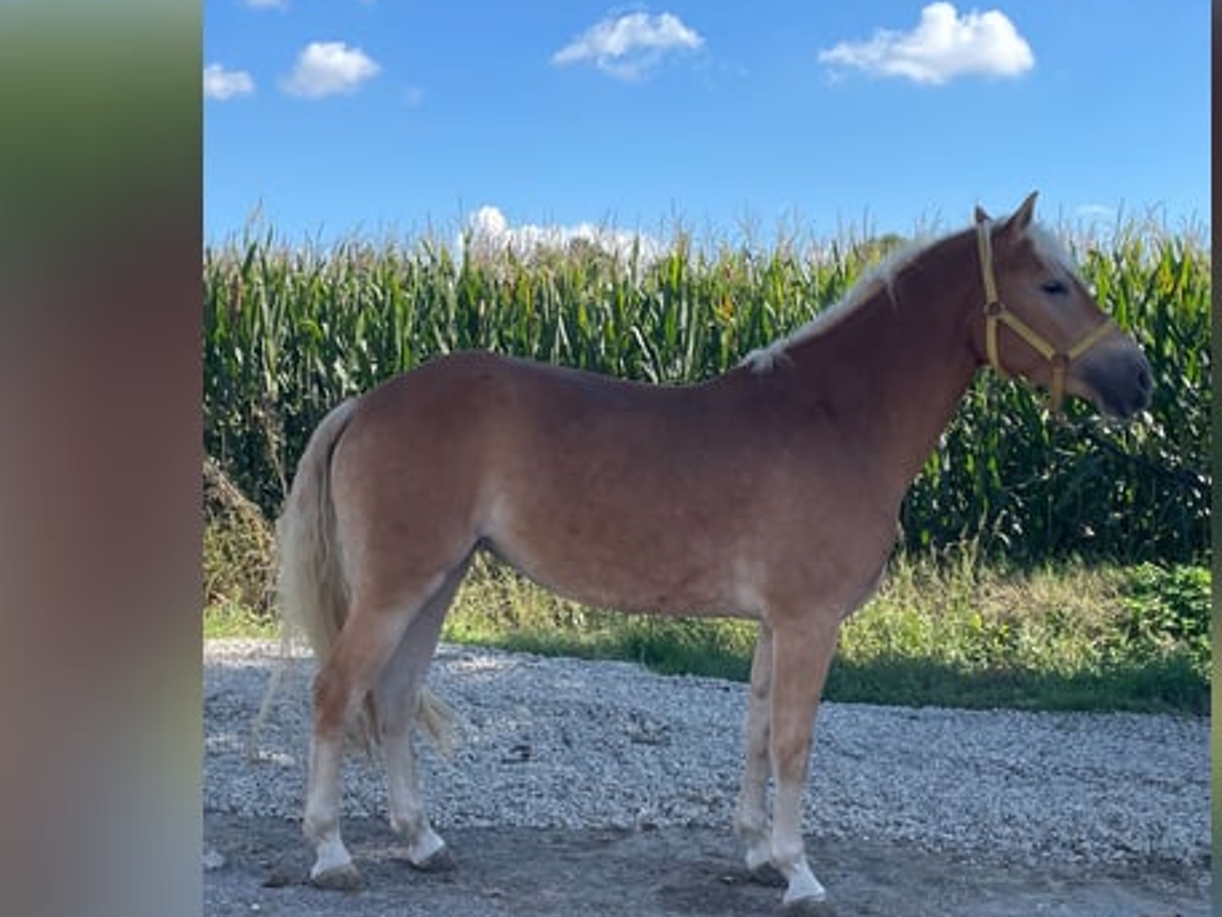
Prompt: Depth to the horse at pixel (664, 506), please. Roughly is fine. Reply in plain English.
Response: Roughly 4.4 meters.

